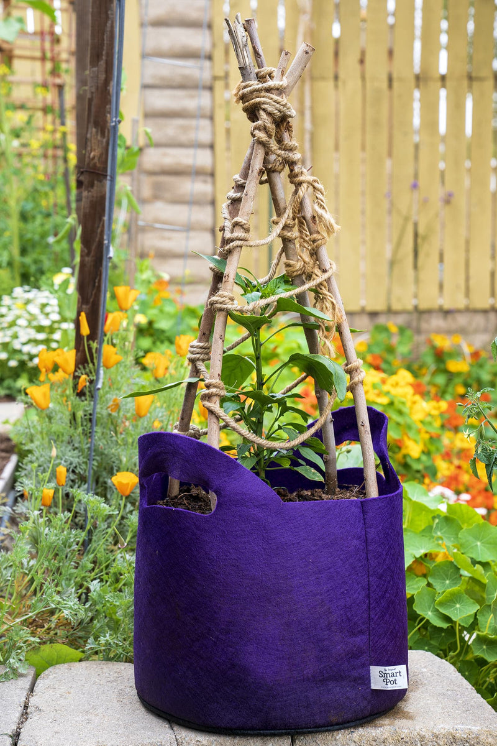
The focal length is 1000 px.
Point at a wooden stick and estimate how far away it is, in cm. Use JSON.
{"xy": [294, 257], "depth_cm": 126.4}
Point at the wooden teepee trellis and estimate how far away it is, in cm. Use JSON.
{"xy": [296, 250], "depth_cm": 126.6}
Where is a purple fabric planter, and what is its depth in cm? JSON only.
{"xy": [268, 595], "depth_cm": 110.3}
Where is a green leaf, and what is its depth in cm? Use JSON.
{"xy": [161, 388], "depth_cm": 116.6}
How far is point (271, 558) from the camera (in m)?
1.10
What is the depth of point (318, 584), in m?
1.11
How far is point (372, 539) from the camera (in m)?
1.16
